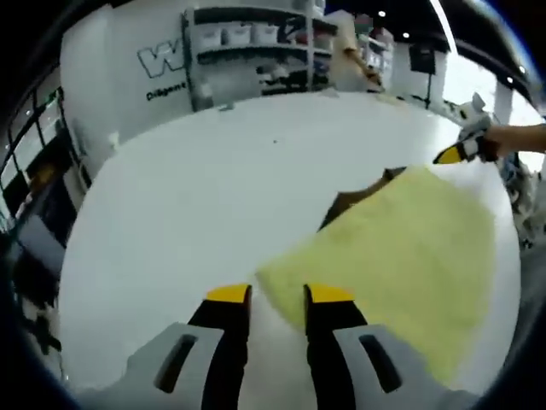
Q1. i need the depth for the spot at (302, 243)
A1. That's 17.2 centimeters.

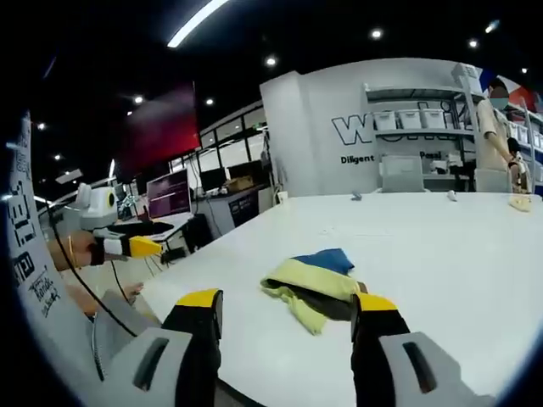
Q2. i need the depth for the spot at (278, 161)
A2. That's 288.0 centimeters.

